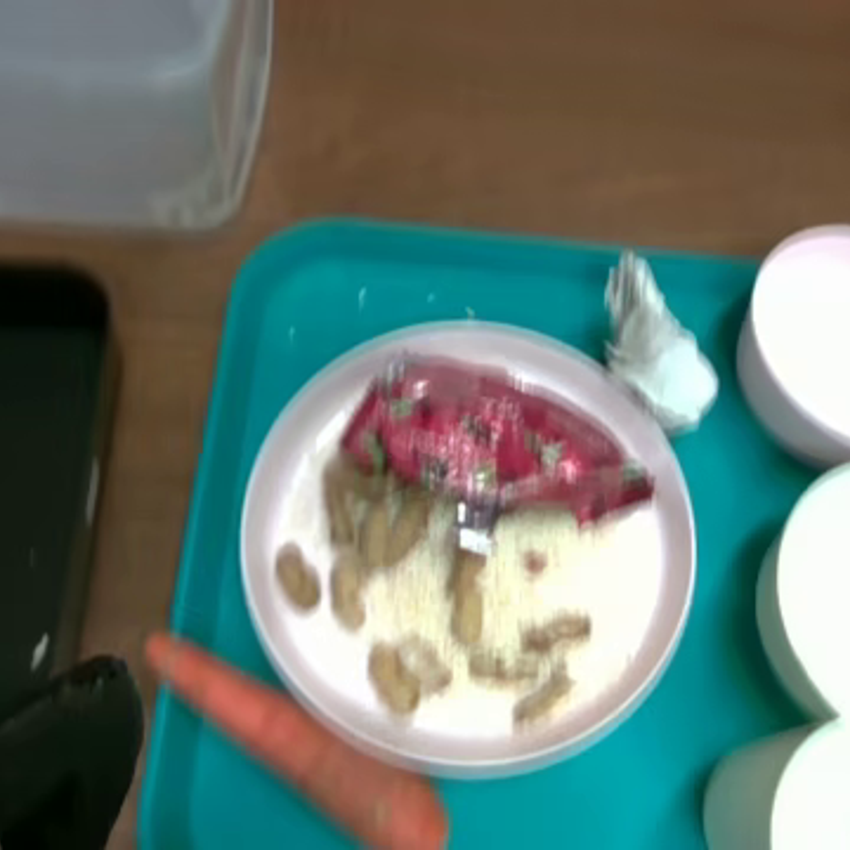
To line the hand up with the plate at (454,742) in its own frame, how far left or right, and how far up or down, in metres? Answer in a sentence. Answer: It's 0.019 metres to the left and 0.161 metres down in the gripper's frame.
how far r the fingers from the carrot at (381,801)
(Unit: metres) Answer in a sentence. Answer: The carrot at (381,801) is 0.197 metres away.
